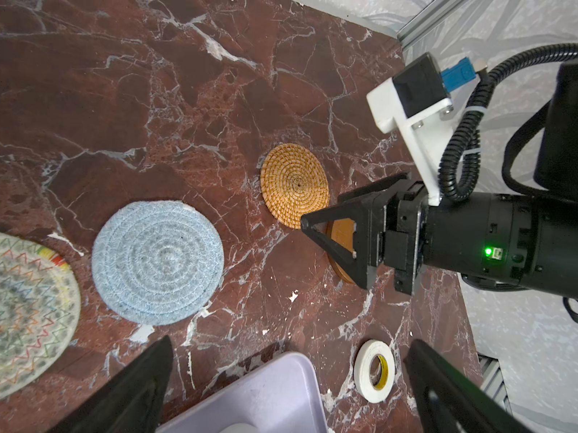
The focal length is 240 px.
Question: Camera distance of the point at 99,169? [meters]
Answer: 0.213 meters

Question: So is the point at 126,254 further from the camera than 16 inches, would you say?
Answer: no

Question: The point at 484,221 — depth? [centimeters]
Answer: 15.7 centimeters

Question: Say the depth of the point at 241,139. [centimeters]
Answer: 29.1 centimeters

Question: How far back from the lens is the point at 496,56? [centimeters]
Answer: 46.7 centimeters

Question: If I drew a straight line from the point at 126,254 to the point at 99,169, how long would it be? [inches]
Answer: 2.9 inches

